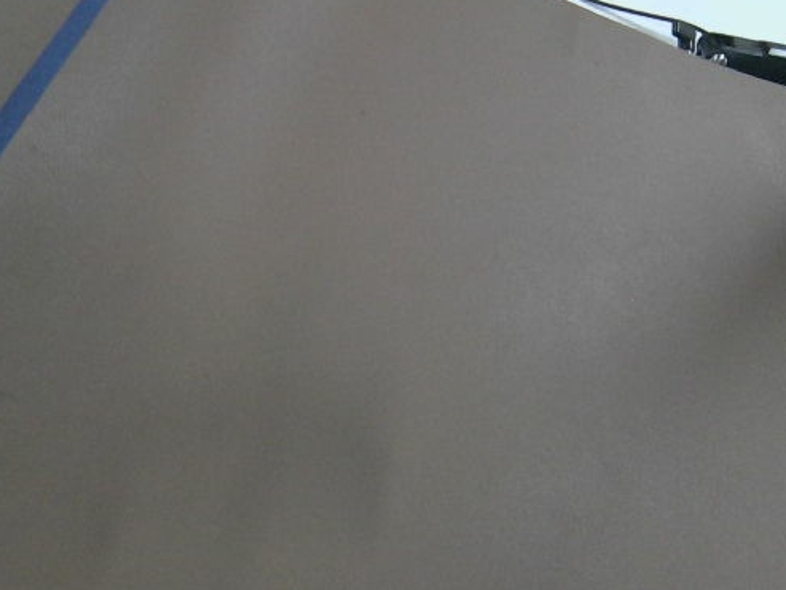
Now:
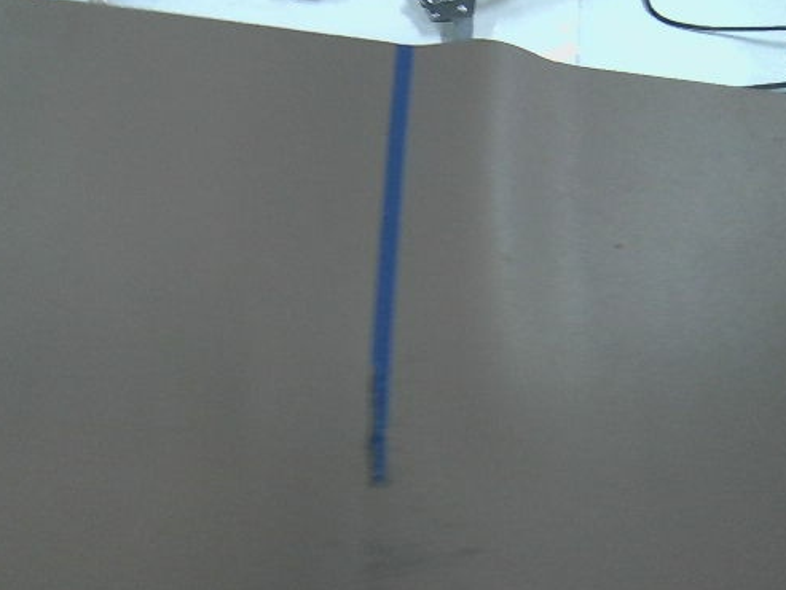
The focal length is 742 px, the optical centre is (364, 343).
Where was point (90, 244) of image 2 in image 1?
out of view
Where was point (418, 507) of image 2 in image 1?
out of view
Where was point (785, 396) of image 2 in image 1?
[499, 330]
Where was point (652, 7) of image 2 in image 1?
out of view
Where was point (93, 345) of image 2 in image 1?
out of view
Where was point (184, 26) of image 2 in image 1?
out of view
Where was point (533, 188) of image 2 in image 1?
[280, 20]
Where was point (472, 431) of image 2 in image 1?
[71, 255]
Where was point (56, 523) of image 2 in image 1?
out of view
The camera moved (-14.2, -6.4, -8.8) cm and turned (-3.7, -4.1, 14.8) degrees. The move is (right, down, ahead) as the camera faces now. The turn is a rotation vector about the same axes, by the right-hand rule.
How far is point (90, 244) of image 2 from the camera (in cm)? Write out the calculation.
Match in image 1: out of view, so can't triangulate
Estimated depth ≈ 37.9 cm
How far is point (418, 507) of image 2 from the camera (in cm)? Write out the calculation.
Match in image 1: out of view, so can't triangulate
Estimated depth ≈ 33.9 cm
